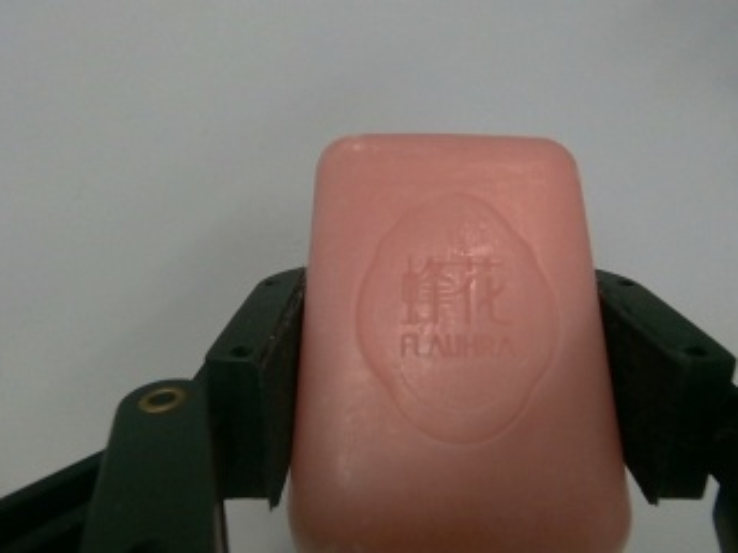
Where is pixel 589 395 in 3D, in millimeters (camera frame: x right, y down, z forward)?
(34, 18, 75)

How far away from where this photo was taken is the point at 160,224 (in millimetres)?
173

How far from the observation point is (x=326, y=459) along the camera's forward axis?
7.3 centimetres

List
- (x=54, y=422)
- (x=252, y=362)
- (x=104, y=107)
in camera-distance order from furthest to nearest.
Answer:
(x=104, y=107)
(x=54, y=422)
(x=252, y=362)

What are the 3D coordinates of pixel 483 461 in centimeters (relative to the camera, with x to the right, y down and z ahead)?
(1.6, 2.7, 7.1)

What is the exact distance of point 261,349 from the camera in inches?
2.79

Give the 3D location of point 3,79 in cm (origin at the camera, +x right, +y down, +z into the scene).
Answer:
(-14.4, -7.8, 20.2)

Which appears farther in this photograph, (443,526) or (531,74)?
(531,74)

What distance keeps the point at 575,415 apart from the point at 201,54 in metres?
0.200

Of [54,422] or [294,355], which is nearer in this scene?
[294,355]

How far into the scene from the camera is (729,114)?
19.1cm

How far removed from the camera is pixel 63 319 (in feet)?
0.522

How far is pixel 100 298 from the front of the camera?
162 mm

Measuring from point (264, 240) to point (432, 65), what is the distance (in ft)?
0.334

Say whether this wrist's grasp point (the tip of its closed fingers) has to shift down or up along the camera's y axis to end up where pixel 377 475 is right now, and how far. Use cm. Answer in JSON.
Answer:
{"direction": "down", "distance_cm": 2.1}

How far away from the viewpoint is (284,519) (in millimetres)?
128

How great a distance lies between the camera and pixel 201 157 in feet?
0.607

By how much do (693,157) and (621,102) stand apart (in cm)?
3.5

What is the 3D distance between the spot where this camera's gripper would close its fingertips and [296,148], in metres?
0.100

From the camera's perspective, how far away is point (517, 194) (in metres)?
0.085

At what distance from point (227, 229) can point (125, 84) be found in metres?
0.082

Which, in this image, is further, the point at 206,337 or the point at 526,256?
the point at 206,337

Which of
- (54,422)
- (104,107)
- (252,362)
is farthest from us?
(104,107)

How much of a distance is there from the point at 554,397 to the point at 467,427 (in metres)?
0.014

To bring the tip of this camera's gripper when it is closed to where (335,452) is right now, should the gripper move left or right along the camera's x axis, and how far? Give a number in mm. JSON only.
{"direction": "left", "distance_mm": 19}

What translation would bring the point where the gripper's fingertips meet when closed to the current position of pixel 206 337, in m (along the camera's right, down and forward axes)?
(-0.064, 0.011, 0.043)

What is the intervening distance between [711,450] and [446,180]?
57 millimetres
